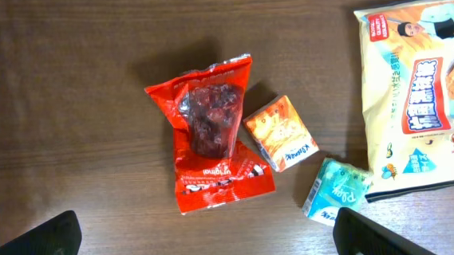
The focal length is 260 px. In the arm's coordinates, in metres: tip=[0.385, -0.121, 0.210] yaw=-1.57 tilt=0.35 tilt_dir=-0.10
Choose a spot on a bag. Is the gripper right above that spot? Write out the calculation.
Bag: pixel (411, 31)
Going straight down, the gripper lands at: (201, 145)
Gap right in the image: about 0.220 m
Gap up in the image: about 0.124 m
Image right, in the arm's axes = (cos(yaw), sin(yaw)) = (cos(-1.57), sin(-1.57)) = (0.001, -1.000)
Image up, in the arm's axes = (-sin(yaw), cos(yaw)) = (1.000, 0.001)
Move = gap right * image right + gap up * image up = 0.220 * (0.001, -1.000) + 0.124 * (1.000, 0.001) = (0.124, -0.220) m
New position = tip + move = (0.385, -0.121) + (0.124, -0.220) = (0.509, -0.341) m
Length of the move = sqrt(0.124^2 + (-0.220)^2) = 0.253 m
Lined up (within 0.02 m)? 0.253 >= 0.02, so no
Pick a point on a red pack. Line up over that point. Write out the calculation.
Red pack: pixel (223, 174)
Going straight down, the gripper lands at: (201, 145)
Gap right in the image: about 0.022 m
Gap up in the image: about -0.027 m
Image right, in the arm's axes = (cos(yaw), sin(yaw)) = (cos(-1.57), sin(-1.57)) = (0.001, -1.000)
Image up, in the arm's axes = (-sin(yaw), cos(yaw)) = (1.000, 0.001)
Move = gap right * image right + gap up * image up = 0.022 * (0.001, -1.000) + (-0.027) * (1.000, 0.001) = (-0.027, -0.022) m
New position = tip + move = (0.385, -0.121) + (-0.027, -0.022) = (0.358, -0.143) m
Length of the move = sqrt((-0.027)^2 + (-0.022)^2) = 0.035 m
Already lined up (within 0.02 m)? 0.035 >= 0.02, so no
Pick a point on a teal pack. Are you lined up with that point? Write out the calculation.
Teal pack: pixel (341, 183)
Going straight down, the gripper lands at: (201, 145)
Gap right in the image: about 0.162 m
Gap up in the image: about -0.045 m
Image right, in the arm's axes = (cos(yaw), sin(yaw)) = (cos(-1.57), sin(-1.57)) = (0.001, -1.000)
Image up, in the arm's axes = (-sin(yaw), cos(yaw)) = (1.000, 0.001)
Move = gap right * image right + gap up * image up = 0.162 * (0.001, -1.000) + (-0.045) * (1.000, 0.001) = (-0.045, -0.162) m
New position = tip + move = (0.385, -0.121) + (-0.045, -0.162) = (0.340, -0.283) m
Length of the move = sqrt((-0.045)^2 + (-0.162)^2) = 0.168 m
Lined up (within 0.02 m)? 0.168 >= 0.02, so no
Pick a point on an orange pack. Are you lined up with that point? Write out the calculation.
Orange pack: pixel (286, 144)
Going straight down, the gripper lands at: (201, 145)
Gap right in the image: about 0.095 m
Gap up in the image: about 0.000 m
Image right, in the arm's axes = (cos(yaw), sin(yaw)) = (cos(-1.57), sin(-1.57)) = (0.001, -1.000)
Image up, in the arm's axes = (-sin(yaw), cos(yaw)) = (1.000, 0.001)
Move = gap right * image right + gap up * image up = 0.095 * (0.001, -1.000) + 0.000 * (1.000, 0.001) = (0.000, -0.095) m
New position = tip + move = (0.385, -0.121) + (0.000, -0.095) = (0.385, -0.216) m
Length of the move = sqrt(0.000^2 + (-0.095)^2) = 0.095 m
Lined up (within 0.02 m)? 0.095 >= 0.02, so no
